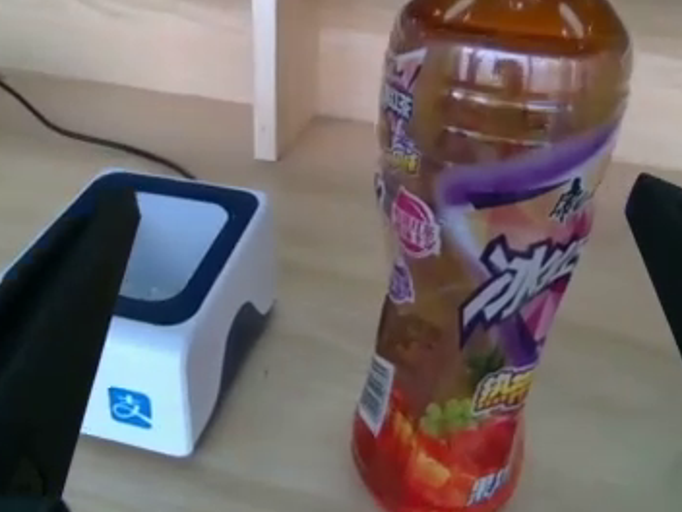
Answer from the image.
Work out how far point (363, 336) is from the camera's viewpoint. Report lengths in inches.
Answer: 13.3 inches
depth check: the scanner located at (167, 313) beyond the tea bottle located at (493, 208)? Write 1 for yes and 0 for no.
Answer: 1
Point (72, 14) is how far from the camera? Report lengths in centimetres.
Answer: 59.7 centimetres
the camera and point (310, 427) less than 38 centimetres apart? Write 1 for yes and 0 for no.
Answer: 1
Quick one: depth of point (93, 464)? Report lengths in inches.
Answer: 10.5 inches
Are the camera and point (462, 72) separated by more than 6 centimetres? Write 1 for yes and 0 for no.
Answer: 1
